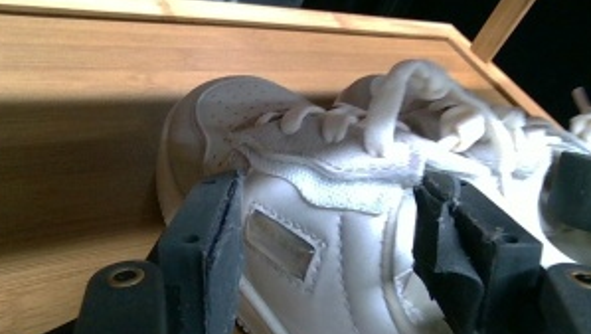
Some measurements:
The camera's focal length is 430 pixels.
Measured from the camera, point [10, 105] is 7 in away.
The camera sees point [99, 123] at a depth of 7 in.
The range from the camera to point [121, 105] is 7 in.
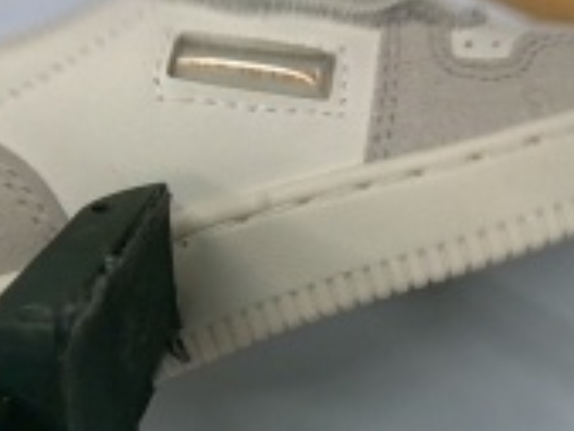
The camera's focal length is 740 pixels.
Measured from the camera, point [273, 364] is 6 in away.
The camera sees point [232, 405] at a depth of 6 in.
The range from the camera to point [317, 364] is 6 in.
